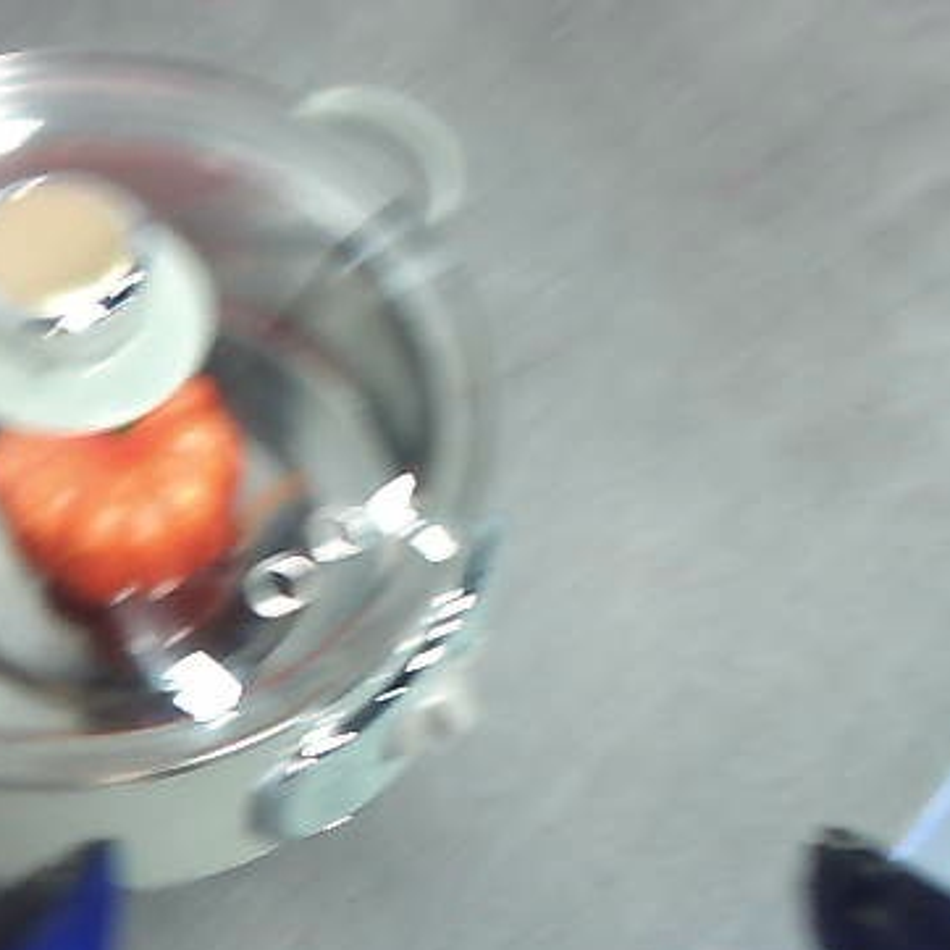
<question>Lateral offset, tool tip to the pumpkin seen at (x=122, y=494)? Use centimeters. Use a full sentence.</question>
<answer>In the left-right direction, the pumpkin seen at (x=122, y=494) is displaced from the claw by 11.1 cm left.</answer>
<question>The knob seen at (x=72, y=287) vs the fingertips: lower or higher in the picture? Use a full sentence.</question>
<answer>The knob seen at (x=72, y=287) is higher in the picture.</answer>
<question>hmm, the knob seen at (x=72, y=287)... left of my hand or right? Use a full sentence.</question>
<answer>Relative to the gripper, the knob seen at (x=72, y=287) is on the left.</answer>
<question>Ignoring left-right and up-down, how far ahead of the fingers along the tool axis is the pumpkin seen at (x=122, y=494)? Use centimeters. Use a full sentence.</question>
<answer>The gripper's remaining advance to be level with the pumpkin seen at (x=122, y=494) is 26.2 cm.</answer>
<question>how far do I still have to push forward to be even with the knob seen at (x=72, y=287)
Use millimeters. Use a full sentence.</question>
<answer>The gripper's remaining advance to be level with the knob seen at (x=72, y=287) is 192 mm.</answer>
